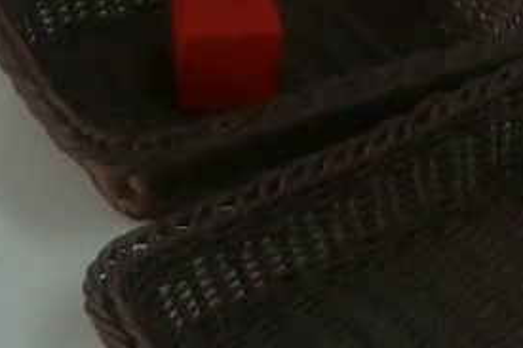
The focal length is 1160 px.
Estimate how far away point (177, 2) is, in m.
0.58
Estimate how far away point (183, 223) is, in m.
0.49
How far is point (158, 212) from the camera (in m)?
0.57
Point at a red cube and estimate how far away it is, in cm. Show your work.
Position in the image: (227, 37)
Edge pixels: (174, 42), (282, 42)
Size in the image = 282 − 174 = 108 px
Physical size ≈ 5.3 cm
Depth = focal length × physical size / size in the image = 1160 × 5.3 / 108 = 56.9 cm
